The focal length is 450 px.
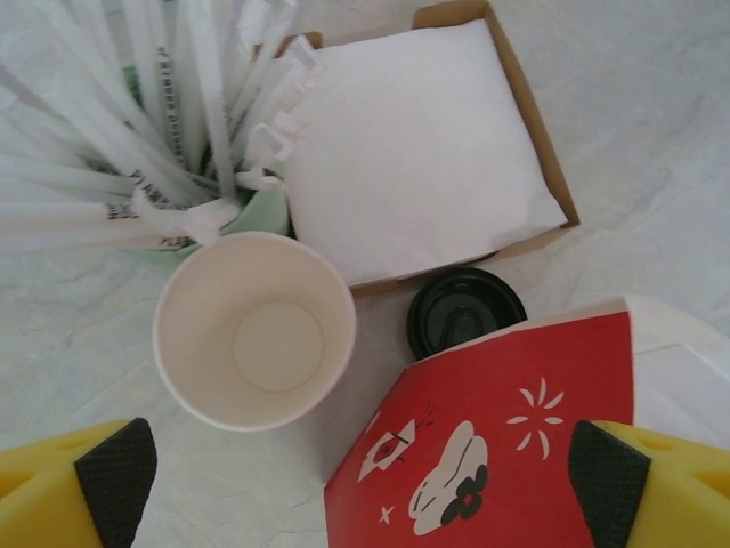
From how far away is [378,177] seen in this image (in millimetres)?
345

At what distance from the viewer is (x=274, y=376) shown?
0.990 ft

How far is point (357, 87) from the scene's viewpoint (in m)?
0.361

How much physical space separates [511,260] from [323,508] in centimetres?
24.6

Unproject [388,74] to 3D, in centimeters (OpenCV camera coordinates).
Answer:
(2.4, -16.4, 36.5)

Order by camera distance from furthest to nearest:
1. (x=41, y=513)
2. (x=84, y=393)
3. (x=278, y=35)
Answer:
(x=84, y=393), (x=278, y=35), (x=41, y=513)

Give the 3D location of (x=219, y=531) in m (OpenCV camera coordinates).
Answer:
(-0.099, 0.182, 0.316)

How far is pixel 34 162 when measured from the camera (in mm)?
152

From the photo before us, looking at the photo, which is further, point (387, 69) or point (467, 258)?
point (387, 69)

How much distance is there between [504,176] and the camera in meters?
0.350

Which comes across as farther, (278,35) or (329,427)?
(329,427)

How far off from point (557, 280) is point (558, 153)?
4.73 inches

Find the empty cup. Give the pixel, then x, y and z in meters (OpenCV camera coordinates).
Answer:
(252, 330), at (-0.071, 0.037, 0.300)

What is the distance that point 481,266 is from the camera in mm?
375

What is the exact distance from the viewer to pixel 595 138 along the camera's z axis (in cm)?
41.5

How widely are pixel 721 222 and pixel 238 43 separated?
0.442 meters

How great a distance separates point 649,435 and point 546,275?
31.7 cm

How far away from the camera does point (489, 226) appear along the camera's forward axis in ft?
1.117
